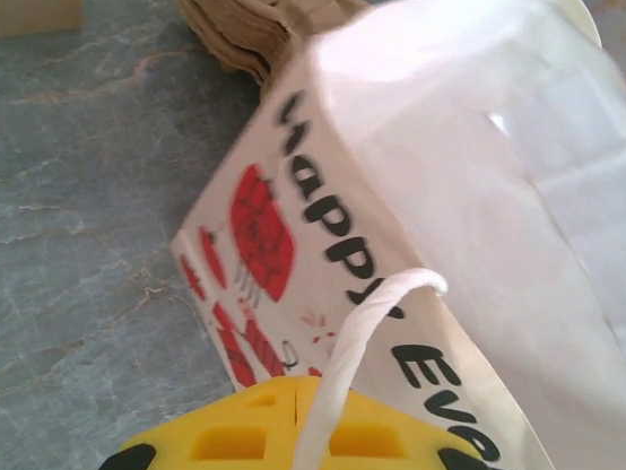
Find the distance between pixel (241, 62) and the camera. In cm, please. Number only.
34.3
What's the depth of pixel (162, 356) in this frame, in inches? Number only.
12.5
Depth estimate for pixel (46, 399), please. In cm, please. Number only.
27.8
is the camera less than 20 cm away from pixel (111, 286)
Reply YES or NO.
NO
